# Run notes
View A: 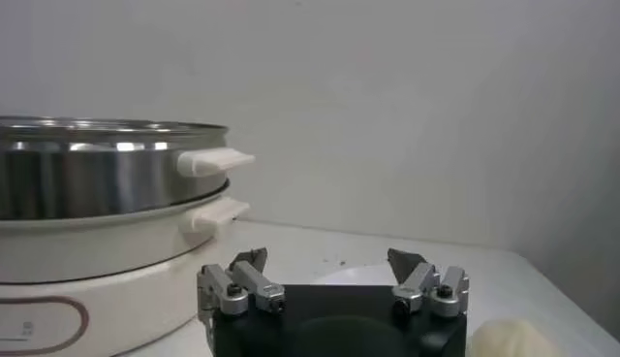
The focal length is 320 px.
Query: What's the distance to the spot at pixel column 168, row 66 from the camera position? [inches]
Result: ~27.8 inches
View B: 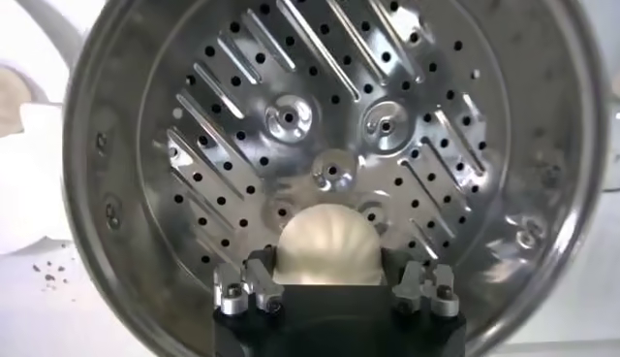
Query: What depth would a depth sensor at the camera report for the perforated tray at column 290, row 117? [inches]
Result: ~9.2 inches
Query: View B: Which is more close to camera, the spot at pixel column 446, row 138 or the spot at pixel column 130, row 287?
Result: the spot at pixel column 130, row 287
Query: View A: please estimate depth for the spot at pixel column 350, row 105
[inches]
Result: ~25.5 inches
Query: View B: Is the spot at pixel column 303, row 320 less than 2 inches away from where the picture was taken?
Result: nope
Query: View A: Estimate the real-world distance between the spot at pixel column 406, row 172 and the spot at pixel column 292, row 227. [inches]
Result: ~10.8 inches
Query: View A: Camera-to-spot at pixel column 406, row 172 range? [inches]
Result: ~25.8 inches
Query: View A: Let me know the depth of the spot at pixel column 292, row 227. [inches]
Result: ~28.3 inches
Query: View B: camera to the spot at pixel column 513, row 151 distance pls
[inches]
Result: ~9.5 inches
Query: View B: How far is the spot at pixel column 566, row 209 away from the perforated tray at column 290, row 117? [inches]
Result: ~7.5 inches
